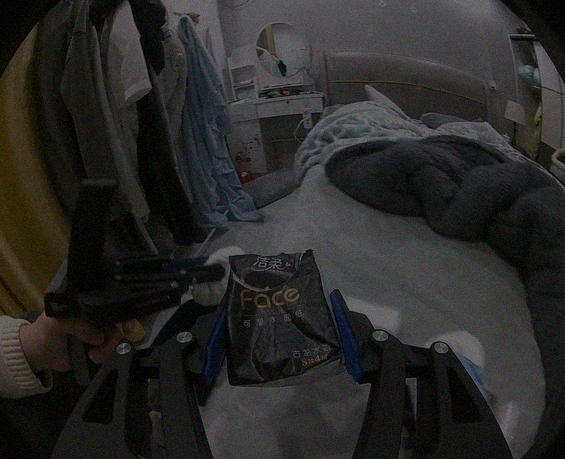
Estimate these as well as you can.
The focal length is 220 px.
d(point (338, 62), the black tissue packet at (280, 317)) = 176.6 centimeters
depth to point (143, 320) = 74.9 centimeters
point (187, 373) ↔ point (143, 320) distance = 94.4 centimeters
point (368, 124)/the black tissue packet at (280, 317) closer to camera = the black tissue packet at (280, 317)
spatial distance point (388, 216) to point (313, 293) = 32.4 centimeters
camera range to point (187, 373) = 6.0 centimeters
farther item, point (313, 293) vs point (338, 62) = point (338, 62)
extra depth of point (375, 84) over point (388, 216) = 80.7 centimeters
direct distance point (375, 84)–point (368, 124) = 85.7 centimeters
